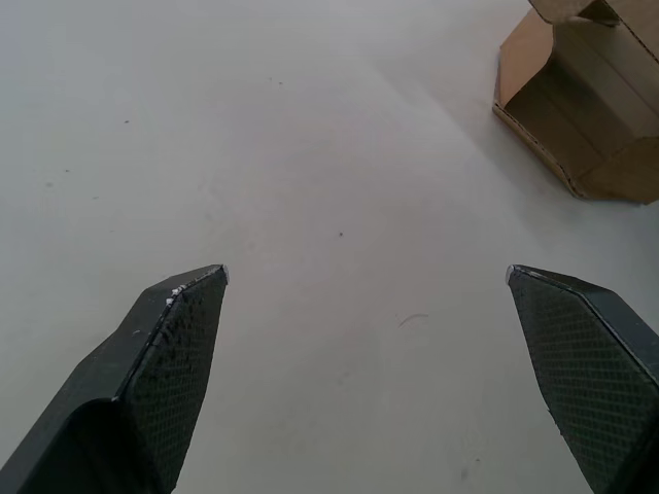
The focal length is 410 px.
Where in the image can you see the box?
(582, 98)

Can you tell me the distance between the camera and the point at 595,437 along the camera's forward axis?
2.65 inches

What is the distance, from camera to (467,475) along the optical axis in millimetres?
114

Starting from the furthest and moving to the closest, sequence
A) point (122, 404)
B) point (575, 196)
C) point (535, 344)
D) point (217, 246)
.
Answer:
point (575, 196) > point (217, 246) > point (535, 344) > point (122, 404)

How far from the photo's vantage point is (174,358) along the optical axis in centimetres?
6.8

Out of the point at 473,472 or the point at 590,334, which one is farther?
the point at 473,472

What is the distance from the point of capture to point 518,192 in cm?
19.5

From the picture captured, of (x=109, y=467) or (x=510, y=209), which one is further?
(x=510, y=209)

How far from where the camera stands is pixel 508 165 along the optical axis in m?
0.202

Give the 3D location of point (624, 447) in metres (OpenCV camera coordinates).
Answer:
(0.044, 0.030, 0.060)

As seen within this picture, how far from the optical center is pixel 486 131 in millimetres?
210

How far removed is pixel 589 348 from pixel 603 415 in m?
0.011

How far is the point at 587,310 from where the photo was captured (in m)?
0.070

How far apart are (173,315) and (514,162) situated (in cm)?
18.9

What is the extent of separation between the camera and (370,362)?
0.134 m

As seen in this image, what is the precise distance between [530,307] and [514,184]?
12.2 centimetres

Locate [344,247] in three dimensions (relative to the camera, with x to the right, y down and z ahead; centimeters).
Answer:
(0.5, 0.1, 15.4)

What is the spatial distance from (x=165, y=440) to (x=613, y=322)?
7.6cm
